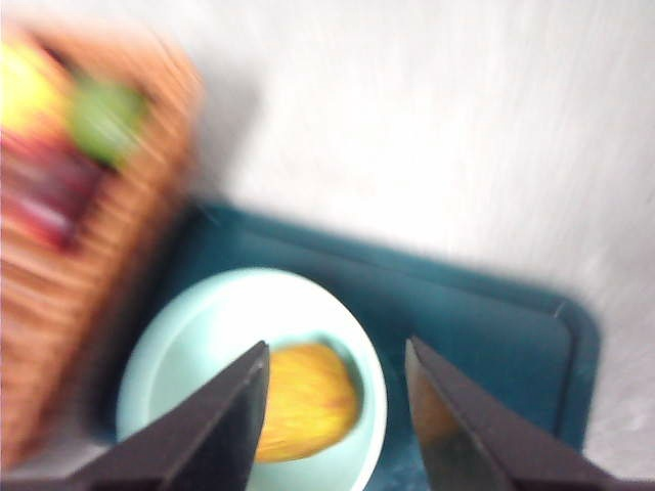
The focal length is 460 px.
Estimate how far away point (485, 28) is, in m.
0.32
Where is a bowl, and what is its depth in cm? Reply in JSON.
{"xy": [206, 347], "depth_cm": 25.0}
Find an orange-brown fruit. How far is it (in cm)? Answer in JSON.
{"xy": [304, 399], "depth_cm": 21.7}
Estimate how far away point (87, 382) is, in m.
0.28
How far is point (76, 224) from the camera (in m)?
0.27
